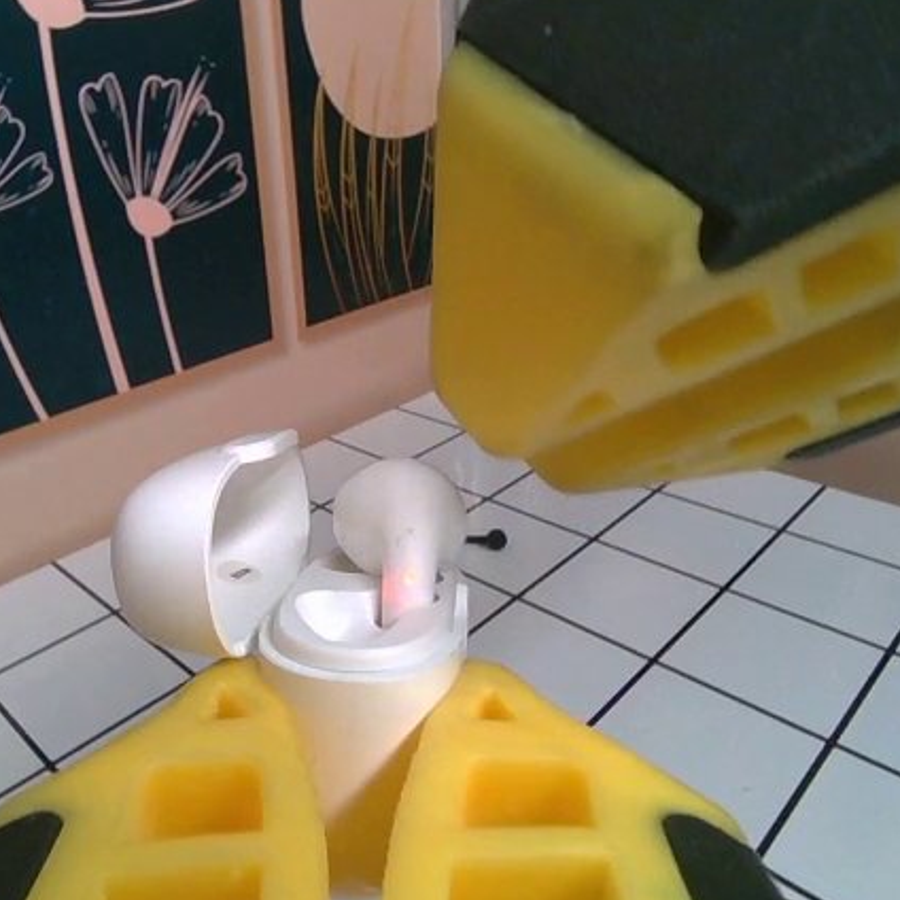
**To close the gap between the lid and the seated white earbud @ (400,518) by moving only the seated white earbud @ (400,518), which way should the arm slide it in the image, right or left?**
Left

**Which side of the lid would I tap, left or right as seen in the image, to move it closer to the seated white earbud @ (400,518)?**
Left

